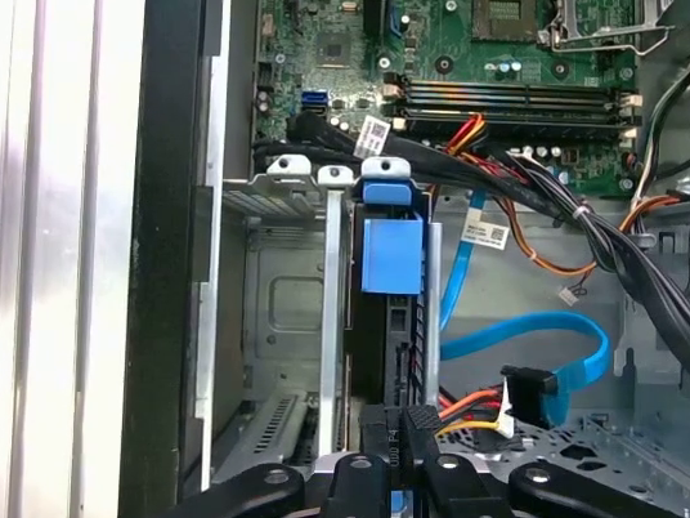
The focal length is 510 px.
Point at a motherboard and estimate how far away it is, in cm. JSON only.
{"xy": [410, 21], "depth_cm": 32.8}
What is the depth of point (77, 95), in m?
0.34
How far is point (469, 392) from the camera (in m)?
0.34
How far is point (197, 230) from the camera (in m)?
0.17
